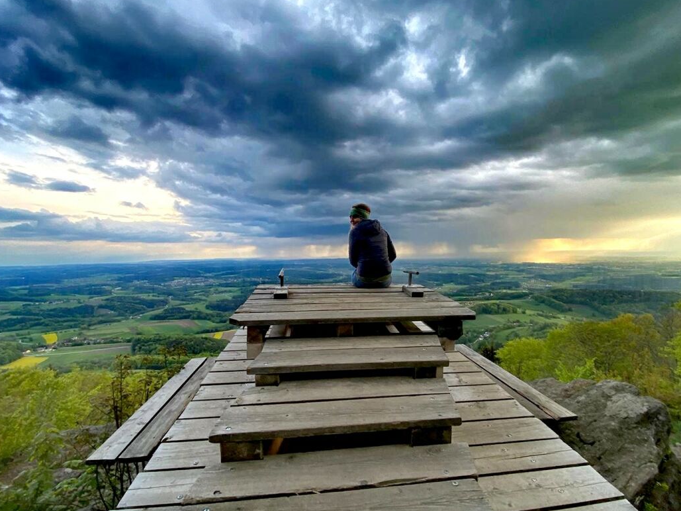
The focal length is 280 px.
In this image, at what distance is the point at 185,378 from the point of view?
14.6 ft

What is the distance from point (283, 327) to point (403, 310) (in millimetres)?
1539

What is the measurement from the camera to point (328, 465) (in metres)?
1.95

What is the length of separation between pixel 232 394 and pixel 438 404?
2503 millimetres

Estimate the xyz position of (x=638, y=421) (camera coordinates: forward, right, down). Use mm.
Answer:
(3604, 3907, 2195)

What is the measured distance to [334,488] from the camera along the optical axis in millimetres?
1769

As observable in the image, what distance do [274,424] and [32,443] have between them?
5213 millimetres

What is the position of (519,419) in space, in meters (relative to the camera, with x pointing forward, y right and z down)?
(3.02, 1.95, 1.79)

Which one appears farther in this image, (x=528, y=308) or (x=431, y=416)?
(x=528, y=308)

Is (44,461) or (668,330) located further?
(668,330)

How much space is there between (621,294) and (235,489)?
63210mm

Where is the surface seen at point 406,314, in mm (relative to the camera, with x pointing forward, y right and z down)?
(3302, 781, 703)

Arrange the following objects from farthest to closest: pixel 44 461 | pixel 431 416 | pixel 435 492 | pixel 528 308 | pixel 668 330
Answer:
1. pixel 528 308
2. pixel 668 330
3. pixel 44 461
4. pixel 431 416
5. pixel 435 492

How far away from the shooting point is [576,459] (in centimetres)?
243

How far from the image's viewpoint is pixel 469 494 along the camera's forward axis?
172 centimetres

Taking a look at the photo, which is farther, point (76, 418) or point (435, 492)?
point (76, 418)

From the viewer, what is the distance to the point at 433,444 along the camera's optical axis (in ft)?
7.14

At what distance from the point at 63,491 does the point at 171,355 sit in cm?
257

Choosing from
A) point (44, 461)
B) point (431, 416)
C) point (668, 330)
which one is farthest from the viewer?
point (668, 330)

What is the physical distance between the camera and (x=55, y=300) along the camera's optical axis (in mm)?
67538

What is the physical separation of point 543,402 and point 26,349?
4576 centimetres

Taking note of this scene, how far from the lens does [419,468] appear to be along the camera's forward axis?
1.91m

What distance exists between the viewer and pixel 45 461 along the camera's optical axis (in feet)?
14.2
